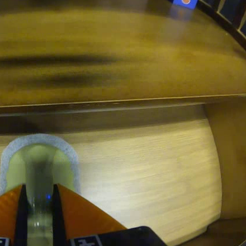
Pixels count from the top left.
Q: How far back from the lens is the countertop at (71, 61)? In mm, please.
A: 112
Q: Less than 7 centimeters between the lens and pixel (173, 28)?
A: Nope
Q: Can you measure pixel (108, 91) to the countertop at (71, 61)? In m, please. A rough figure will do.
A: 0.03
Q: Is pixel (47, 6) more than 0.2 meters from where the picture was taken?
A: Nope
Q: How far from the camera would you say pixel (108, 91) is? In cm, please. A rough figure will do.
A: 11
